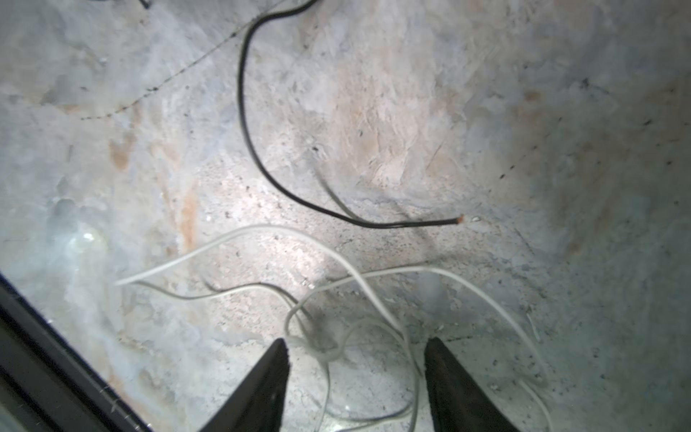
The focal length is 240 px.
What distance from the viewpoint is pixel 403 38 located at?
0.089 m

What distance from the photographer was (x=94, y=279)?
0.119 meters

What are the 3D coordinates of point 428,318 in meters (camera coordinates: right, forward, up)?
(0.030, 0.101, -0.041)

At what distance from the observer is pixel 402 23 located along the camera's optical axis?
89mm

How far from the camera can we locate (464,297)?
0.098m

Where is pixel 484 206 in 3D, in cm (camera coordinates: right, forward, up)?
(4.9, 9.3, 0.2)

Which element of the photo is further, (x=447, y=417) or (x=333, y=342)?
(x=333, y=342)

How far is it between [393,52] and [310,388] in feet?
0.454

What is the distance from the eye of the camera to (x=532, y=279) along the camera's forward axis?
0.309 feet

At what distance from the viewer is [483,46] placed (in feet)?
0.284

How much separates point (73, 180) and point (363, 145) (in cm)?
13.7

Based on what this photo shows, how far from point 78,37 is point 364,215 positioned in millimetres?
143

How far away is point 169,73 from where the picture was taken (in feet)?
0.335

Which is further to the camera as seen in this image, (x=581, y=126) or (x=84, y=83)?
(x=84, y=83)

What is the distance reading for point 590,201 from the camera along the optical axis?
8.8cm

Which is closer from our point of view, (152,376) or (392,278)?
(392,278)

